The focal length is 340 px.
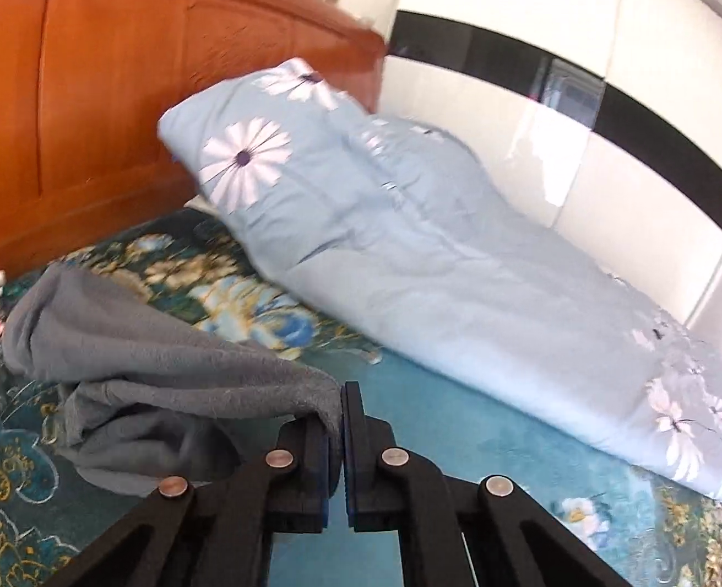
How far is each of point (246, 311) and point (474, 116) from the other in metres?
1.450

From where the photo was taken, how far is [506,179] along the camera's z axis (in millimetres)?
1449

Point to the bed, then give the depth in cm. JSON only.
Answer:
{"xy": [470, 444], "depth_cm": 37.2}

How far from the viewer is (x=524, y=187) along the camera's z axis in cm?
142.9

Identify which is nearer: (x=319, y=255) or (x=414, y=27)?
(x=319, y=255)

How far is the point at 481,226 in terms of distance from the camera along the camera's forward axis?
2.996 feet

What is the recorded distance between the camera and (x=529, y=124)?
4.243 feet

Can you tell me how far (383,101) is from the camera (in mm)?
1516

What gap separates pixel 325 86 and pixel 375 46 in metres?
0.786

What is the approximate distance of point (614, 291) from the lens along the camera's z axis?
89.7cm

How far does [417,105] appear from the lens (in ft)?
4.801

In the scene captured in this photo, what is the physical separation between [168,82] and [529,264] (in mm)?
899

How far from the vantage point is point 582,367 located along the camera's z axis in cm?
47.2

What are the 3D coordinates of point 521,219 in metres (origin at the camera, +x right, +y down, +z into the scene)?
(0.624, -0.289, 1.186)

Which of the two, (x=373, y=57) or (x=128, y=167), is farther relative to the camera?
(x=373, y=57)

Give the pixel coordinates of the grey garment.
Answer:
(155, 366)

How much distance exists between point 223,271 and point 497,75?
4.999ft

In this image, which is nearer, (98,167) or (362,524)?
(362,524)

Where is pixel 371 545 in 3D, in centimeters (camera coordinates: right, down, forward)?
(1.5, 22.7, 24.5)
